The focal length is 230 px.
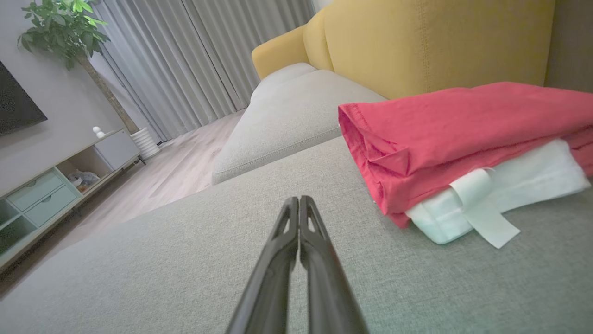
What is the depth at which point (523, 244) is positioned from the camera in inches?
5.85

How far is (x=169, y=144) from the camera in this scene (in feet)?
10.713

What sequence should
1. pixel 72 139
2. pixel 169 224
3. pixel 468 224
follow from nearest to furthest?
pixel 468 224 < pixel 169 224 < pixel 72 139

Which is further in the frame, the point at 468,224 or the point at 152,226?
the point at 152,226

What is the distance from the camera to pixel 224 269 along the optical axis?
225mm

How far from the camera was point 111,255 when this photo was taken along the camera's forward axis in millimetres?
344

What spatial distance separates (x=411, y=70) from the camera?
518 mm

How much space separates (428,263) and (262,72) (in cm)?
282.1

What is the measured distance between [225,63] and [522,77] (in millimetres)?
3486

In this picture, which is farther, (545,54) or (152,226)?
(545,54)

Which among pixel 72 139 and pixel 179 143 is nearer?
pixel 72 139

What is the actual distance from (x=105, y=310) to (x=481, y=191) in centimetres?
38.0

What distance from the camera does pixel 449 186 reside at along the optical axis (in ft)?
0.566

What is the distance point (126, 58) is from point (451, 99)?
4222 millimetres

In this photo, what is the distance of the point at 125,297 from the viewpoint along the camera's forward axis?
0.813 feet

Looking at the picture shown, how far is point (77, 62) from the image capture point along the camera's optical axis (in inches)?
103.60

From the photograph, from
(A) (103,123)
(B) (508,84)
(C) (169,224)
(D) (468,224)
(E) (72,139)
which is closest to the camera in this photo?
(D) (468,224)

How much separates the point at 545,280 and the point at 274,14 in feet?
12.156

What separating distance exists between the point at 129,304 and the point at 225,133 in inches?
98.45

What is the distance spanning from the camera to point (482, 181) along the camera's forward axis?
161 mm

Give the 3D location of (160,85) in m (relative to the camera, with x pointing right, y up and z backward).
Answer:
(-2.020, 1.472, -3.316)

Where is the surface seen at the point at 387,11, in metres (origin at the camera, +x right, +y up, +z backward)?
(0.212, 0.409, -0.526)

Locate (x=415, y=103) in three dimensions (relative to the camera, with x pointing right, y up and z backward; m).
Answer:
(0.110, 0.076, -0.210)
